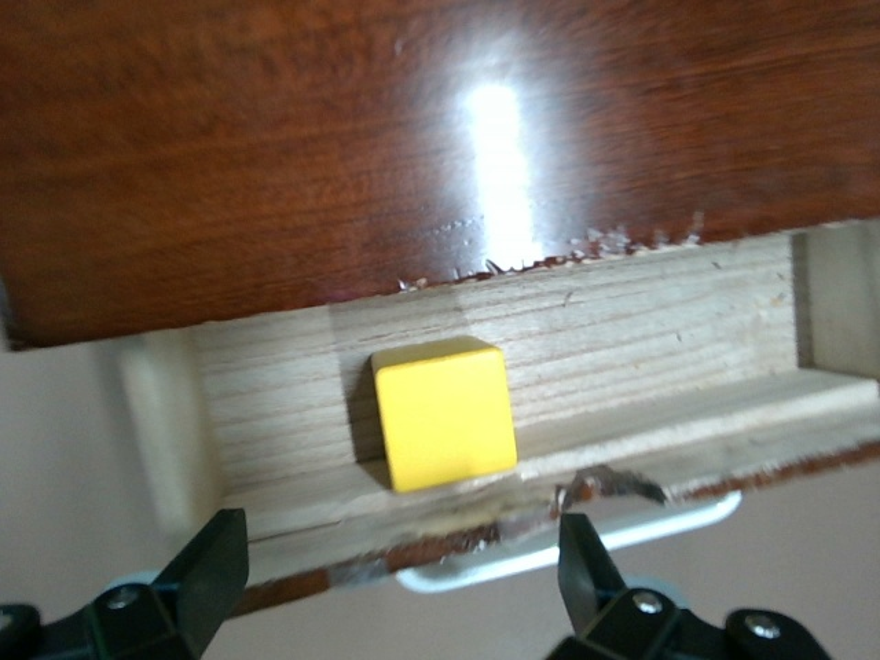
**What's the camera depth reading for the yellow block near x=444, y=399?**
204 millimetres.

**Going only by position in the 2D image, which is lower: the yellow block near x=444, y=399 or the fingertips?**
The fingertips.

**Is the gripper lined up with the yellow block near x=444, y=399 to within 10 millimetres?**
Nope.

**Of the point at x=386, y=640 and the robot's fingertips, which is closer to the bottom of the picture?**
The point at x=386, y=640.

